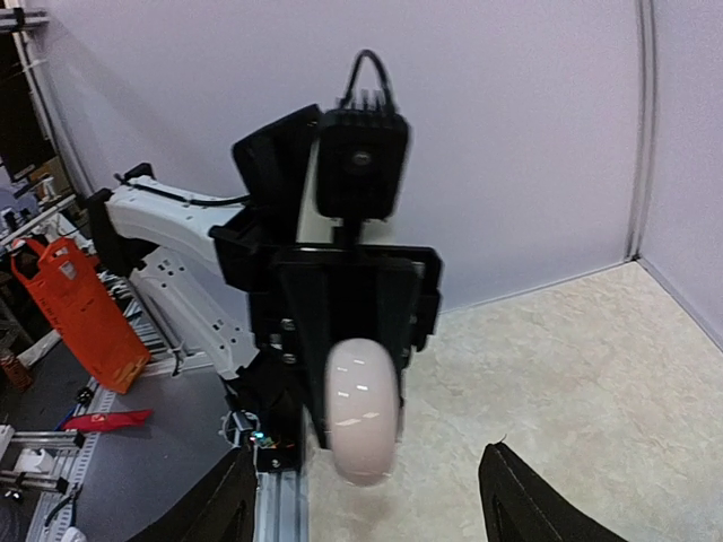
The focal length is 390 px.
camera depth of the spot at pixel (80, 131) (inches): 19.7
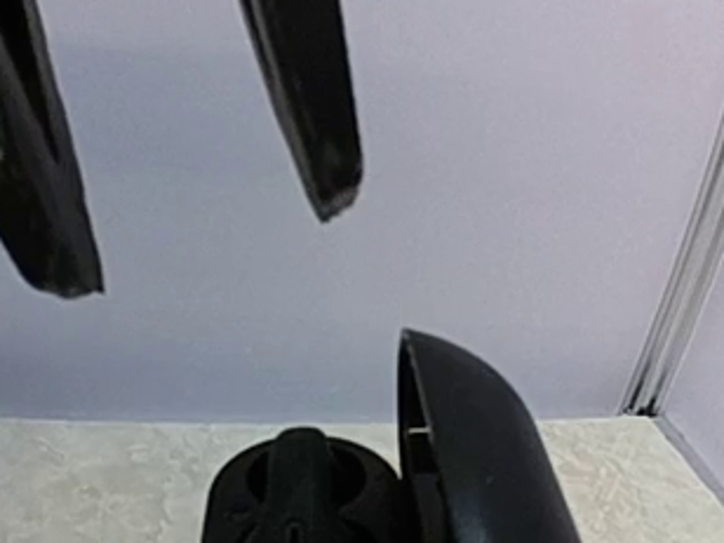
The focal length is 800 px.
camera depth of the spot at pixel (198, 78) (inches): 22.7
